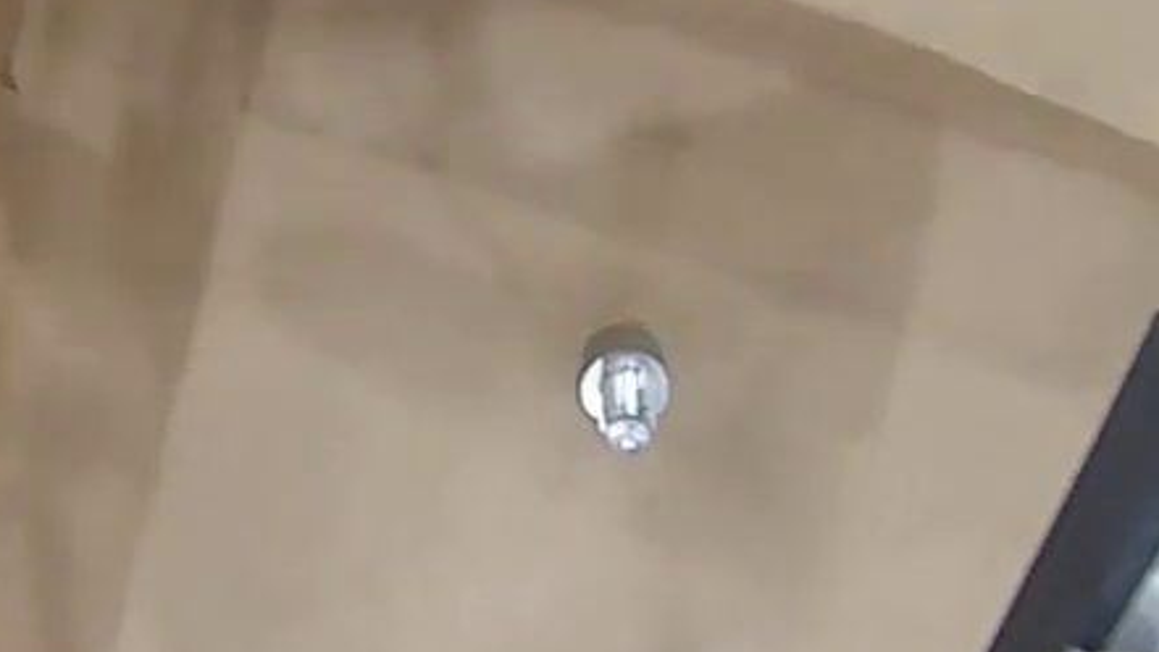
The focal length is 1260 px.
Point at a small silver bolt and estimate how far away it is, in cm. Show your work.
Location: (616, 374)
Endpoints: (624, 324), (624, 453)
Size in the image = 453 - 324 = 129 px
True size: about 1.9 cm
Depth = focal length * true size / size in the image = 1260 * 1.9 / 129 = 18.6 cm
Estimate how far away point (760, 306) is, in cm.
17.8
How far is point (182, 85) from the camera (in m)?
0.170
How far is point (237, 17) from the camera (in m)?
0.166
